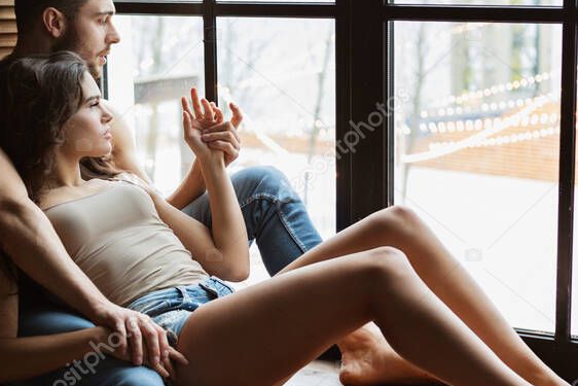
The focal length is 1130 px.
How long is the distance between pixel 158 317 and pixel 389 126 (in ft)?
2.21

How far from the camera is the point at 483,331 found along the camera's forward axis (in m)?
2.15

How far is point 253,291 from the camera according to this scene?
6.90ft

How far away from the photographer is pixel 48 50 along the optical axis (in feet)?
7.92

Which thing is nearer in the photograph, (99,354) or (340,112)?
(99,354)

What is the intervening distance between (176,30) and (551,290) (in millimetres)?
1063

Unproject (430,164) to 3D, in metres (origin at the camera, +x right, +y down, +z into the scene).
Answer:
(0.31, -0.06, 2.46)

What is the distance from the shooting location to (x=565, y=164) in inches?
90.4

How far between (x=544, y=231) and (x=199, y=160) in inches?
29.4

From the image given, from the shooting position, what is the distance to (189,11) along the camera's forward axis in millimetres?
2669

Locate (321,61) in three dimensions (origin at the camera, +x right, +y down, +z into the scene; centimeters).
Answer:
(7, -29, 253)

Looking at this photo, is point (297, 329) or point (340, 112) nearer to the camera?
point (297, 329)

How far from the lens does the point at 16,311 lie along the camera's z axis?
221 cm

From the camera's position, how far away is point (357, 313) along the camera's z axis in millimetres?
2047

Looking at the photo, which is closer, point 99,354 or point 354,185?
point 99,354

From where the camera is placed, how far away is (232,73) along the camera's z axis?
2.65 metres

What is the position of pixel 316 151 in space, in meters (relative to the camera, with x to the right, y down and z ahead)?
(0.06, -0.09, 2.59)

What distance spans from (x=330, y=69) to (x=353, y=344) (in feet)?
2.00

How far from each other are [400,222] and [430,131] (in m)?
0.31

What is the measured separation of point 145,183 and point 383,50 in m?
0.60

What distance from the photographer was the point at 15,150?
7.52 ft
